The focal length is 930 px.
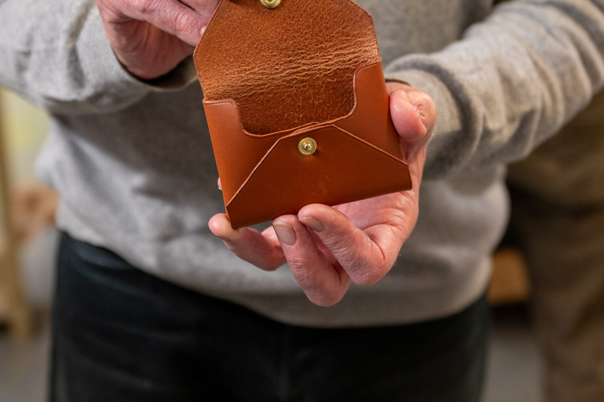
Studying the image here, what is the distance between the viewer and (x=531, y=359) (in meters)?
2.07

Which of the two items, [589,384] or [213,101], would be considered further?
[589,384]

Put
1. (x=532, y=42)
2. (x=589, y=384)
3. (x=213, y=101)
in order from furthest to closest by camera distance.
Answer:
1. (x=589, y=384)
2. (x=532, y=42)
3. (x=213, y=101)

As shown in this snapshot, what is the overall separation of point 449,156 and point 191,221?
0.23 m

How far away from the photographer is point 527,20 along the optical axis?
75 centimetres

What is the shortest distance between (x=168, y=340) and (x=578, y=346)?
915mm

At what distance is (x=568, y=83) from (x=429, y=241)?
174 mm

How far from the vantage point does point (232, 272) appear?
0.78m

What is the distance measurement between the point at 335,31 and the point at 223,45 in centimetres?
8

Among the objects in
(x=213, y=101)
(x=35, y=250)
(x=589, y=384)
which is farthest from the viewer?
(x=35, y=250)

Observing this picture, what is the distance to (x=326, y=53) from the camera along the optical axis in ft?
2.02

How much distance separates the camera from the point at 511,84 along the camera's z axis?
2.34 ft

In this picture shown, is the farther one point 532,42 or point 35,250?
point 35,250

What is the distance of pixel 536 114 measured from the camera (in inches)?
28.7

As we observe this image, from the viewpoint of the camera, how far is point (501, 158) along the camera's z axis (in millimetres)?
747

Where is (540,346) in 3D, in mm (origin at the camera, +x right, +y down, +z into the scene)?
(404, 246, 1596)

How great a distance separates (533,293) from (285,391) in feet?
2.80

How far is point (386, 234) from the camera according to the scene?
0.59m

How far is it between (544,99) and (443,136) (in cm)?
11

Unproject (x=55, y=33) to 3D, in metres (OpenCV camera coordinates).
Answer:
(-0.18, -0.12, 0.68)

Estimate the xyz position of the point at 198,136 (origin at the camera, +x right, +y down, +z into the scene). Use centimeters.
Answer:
(-9, -5, 76)

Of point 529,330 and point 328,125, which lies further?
point 529,330

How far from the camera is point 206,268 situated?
0.78 meters
